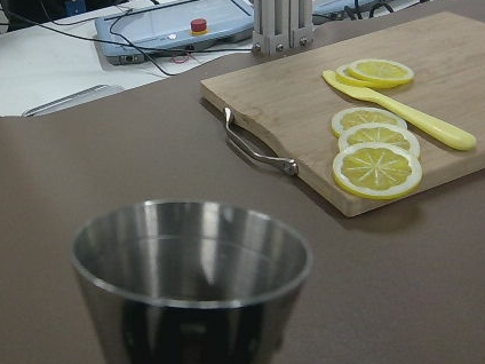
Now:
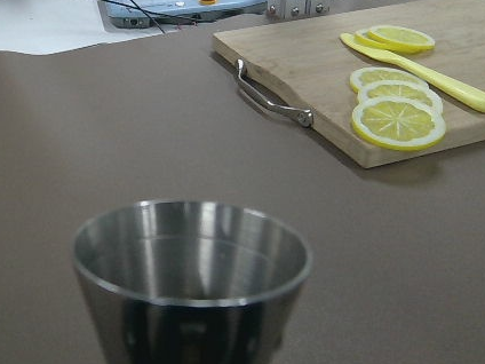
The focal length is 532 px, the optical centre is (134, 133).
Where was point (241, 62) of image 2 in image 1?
[228, 111]
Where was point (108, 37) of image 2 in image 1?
[105, 77]
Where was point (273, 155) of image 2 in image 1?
[262, 209]
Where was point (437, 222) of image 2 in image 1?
[418, 271]
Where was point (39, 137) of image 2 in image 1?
[41, 208]
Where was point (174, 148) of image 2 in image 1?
hidden
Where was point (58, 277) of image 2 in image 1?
[65, 358]
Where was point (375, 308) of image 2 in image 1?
out of view
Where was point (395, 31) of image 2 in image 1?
[374, 65]
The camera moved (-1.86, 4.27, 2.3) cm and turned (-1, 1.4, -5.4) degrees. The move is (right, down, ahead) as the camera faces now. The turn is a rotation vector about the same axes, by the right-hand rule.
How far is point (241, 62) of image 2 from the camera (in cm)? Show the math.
Same point in image 1: (228, 111)
Lens distortion: small
With the camera's turn undone = (228, 111) rotated by (1, -1.4, 5.4) degrees = (217, 110)
Shift in y = 110 - 62 = 48 px
Pixels from centre = 110 - 133 = -23 px
Depth = (focal length * move down - pixels from centre * move ahead) / shift = (532 * 4.27 - (-23) * 2.3) / 48 = (2271.64 - (-52.9)) / 48 = 2324.54 / 48 = 48.4 cm
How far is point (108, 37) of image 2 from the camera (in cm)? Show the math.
Same point in image 1: (105, 77)
Lens distortion: small
With the camera's turn undone = (105, 77) rotated by (1, -1.4, 5.4) degrees = (98, 64)
Shift in y = 64 - 37 = 27 px
Pixels from centre = 64 - 133 = -69 px
Depth = (focal length * move down - pixels from centre * move ahead) / shift = (532 * 4.27 - (-69) * 2.3) / 27 = (2271.64 - (-158.7)) / 27 = 2430.34 / 27 = 90.0 cm
